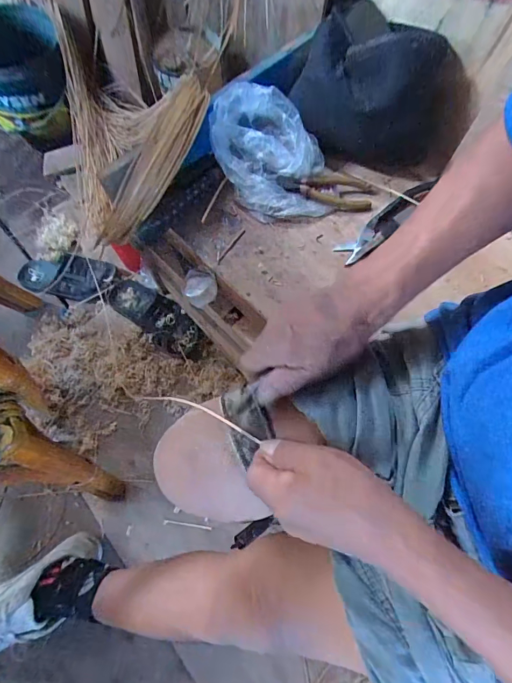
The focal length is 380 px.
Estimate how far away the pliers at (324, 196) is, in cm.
59.1
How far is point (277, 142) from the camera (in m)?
0.529
